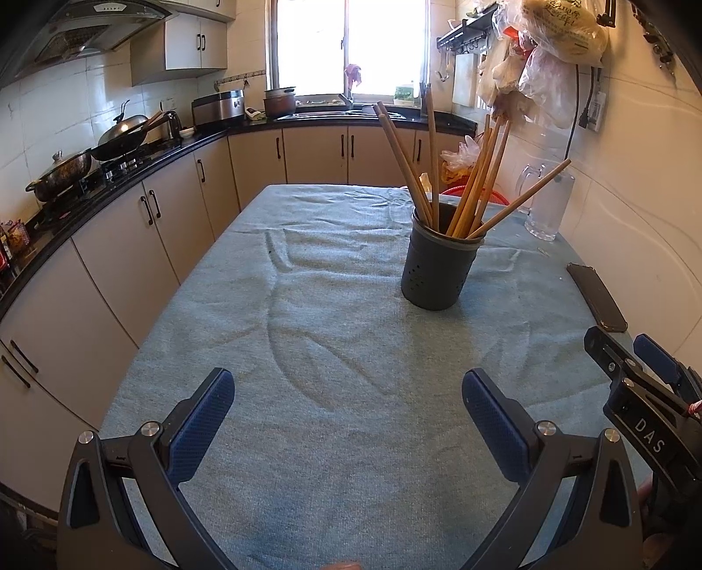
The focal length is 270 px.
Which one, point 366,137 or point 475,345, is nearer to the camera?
point 475,345

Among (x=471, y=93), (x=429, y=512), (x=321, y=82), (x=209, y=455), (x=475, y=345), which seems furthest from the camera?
(x=321, y=82)

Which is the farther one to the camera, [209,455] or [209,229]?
[209,229]

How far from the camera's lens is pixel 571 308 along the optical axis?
0.995ft

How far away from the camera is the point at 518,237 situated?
0.443 metres

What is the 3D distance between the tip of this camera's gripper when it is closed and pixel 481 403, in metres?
0.067

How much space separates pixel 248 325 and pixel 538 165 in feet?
3.160

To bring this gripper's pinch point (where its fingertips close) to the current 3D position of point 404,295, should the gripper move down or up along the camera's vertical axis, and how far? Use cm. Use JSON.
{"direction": "up", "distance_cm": 3.0}

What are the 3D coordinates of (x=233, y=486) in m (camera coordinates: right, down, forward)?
(-0.089, 0.150, 0.153)

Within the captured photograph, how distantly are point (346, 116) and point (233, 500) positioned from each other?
159.1cm

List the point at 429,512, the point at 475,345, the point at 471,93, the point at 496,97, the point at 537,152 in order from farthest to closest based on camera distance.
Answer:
the point at 471,93 > the point at 496,97 > the point at 537,152 > the point at 475,345 > the point at 429,512

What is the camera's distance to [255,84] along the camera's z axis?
1471mm

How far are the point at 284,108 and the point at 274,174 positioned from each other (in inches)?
20.71

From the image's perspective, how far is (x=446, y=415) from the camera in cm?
20.7

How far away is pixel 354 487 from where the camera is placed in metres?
0.162

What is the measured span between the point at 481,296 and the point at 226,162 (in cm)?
158.6

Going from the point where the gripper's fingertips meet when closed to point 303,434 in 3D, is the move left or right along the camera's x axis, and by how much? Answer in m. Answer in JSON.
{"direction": "left", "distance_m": 0.037}

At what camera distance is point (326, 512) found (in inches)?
5.74

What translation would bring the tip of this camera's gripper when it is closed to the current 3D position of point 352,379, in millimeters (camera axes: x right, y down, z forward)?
(4, 44, 105)

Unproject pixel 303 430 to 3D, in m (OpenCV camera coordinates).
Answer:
(-0.037, 0.113, 0.197)

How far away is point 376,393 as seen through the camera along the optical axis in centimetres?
22.6

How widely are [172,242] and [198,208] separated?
0.872 ft

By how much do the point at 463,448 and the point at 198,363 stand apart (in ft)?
0.853

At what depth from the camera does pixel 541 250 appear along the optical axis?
41.2 centimetres

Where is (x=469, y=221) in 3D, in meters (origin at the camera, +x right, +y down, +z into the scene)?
(0.132, -0.078, 0.268)

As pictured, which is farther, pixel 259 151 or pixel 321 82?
pixel 321 82

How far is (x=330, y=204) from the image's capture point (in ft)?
1.658
